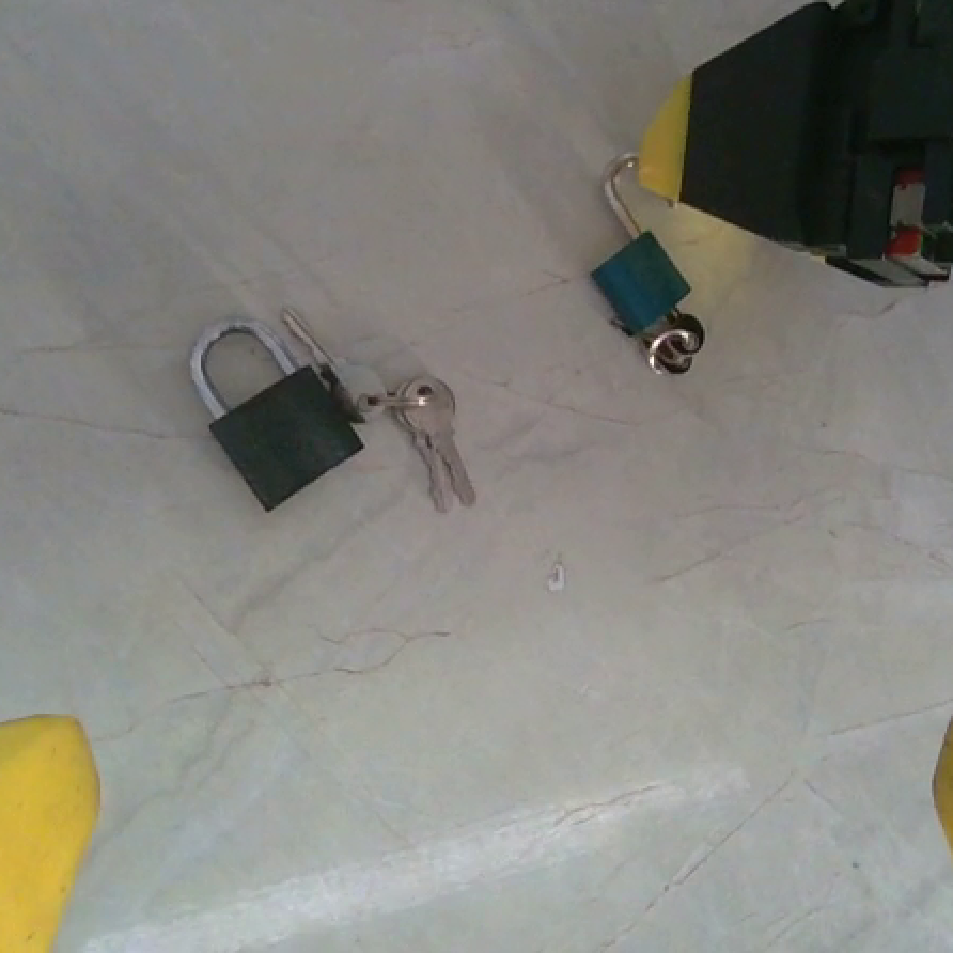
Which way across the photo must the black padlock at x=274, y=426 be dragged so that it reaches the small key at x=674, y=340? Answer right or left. right
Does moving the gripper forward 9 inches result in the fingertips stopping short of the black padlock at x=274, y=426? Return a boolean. false
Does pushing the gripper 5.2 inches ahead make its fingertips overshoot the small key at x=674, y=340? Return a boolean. false
